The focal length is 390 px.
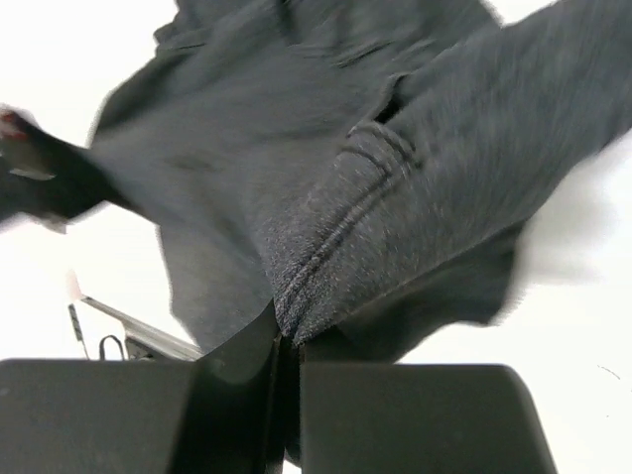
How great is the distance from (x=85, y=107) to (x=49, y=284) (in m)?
0.435

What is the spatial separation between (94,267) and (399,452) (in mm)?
827

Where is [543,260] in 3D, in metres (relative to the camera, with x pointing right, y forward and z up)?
(0.158, 0.268, -0.016)

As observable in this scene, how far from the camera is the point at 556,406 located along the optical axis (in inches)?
11.50

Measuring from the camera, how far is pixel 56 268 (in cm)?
81.2

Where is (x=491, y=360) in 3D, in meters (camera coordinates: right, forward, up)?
(0.142, 0.311, -0.100)

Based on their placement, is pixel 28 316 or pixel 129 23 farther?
pixel 28 316

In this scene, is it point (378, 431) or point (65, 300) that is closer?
point (378, 431)

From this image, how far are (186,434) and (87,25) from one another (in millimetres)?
623

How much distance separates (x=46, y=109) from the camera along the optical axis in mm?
648

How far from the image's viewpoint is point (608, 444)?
27.8 cm

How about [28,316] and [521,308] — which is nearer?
[521,308]

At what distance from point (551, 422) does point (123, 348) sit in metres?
0.702

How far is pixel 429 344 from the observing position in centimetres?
33.8

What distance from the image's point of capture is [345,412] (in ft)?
0.100

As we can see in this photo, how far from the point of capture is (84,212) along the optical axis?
0.321 metres

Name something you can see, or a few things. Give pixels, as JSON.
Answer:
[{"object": "trousers", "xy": [335, 227]}]

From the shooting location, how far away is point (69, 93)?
0.584m
